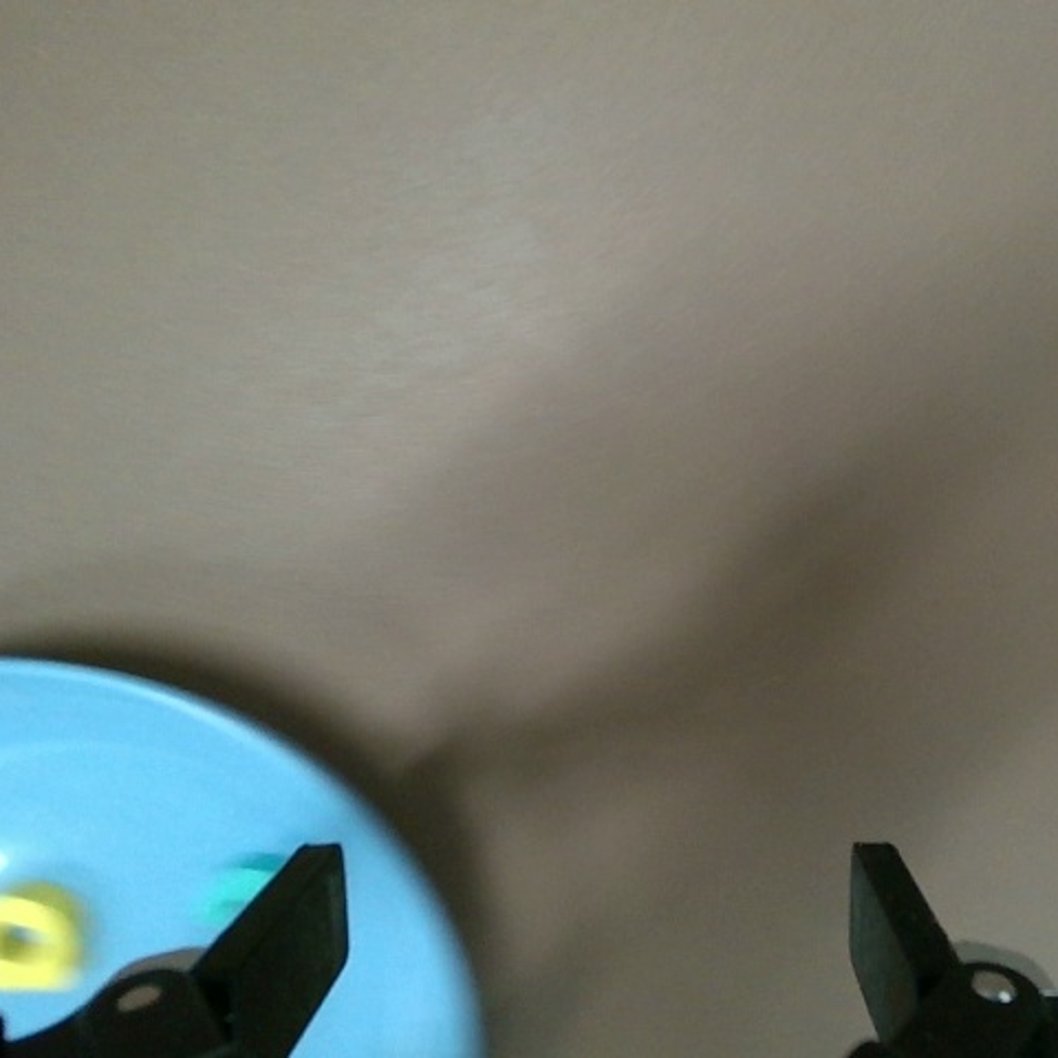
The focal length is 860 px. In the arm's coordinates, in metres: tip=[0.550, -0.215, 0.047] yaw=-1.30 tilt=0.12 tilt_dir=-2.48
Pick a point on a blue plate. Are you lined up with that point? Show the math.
Blue plate: pixel (106, 787)
Spot straight below the gripper: (604, 737)
Error right in the image ≈ -0.120 m
Error up in the image ≈ -0.003 m
Image right, in the arm's axes = (cos(yaw), sin(yaw)) = (cos(-1.30), sin(-1.30)) = (0.267, -0.964)
Image up, in the arm's axes = (-sin(yaw), cos(yaw)) = (0.964, 0.267)
Move = error right × image right + error up × image up = -0.120 × (0.267, -0.964) + (-0.003) × (0.964, 0.267) = (-0.035, 0.115) m
New position = tip + move = (0.550, -0.215) + (-0.035, 0.115) = (0.515, -0.100) m
Distance to move = √((-0.035)² + 0.115²) = 0.120 m
Lined up (within 0.02 m)? 0.120 ≥ 0.02, so no
